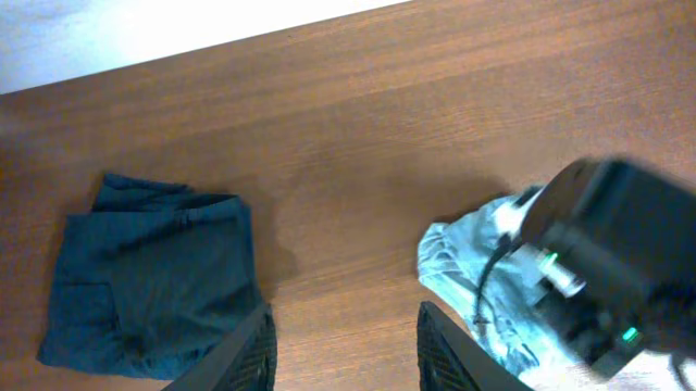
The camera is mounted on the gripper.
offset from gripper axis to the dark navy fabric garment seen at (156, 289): 23.4 centimeters to the left and 21.7 centimeters down
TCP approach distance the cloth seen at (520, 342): 25.2 centimeters
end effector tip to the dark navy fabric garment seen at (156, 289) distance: 41.2 centimeters
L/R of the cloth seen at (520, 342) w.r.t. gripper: right
